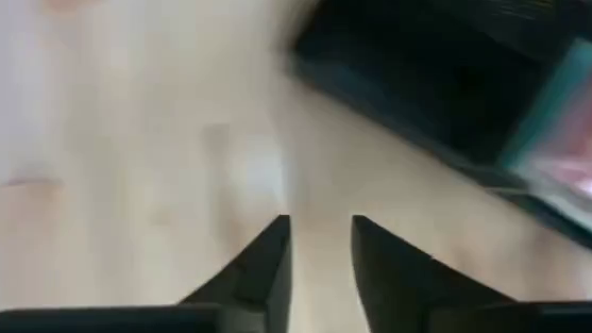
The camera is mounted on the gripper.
(1) Which is more close to camera, the point at [156, 175] or the point at [540, 118]?
Solution: The point at [540, 118]
(2) Checking: how far is the point at [43, 263] from my camera right now? Use inches.
Solution: 7.8 in
(3) In this picture, how far from the camera is the point at [320, 62]? Use inches.
Solution: 7.2 in
(4) Along the viewing direction, how far away is the point at [475, 143]? Use inches.
Solution: 6.6 in
(5) distance the point at [320, 62] and the point at [540, 118]
Use inches.
Solution: 4.1 in
(6) Compute the norm of the vector from the point at [475, 143] to the point at [43, 263]. Use inches.
Solution: 9.7 in
(7) Quick one: depth of the point at [30, 213]? Use inches.
Solution: 7.8 in
(8) How far is it from the point at [325, 328] over to the point at [30, 213]? Use inches.
Solution: 7.1 in
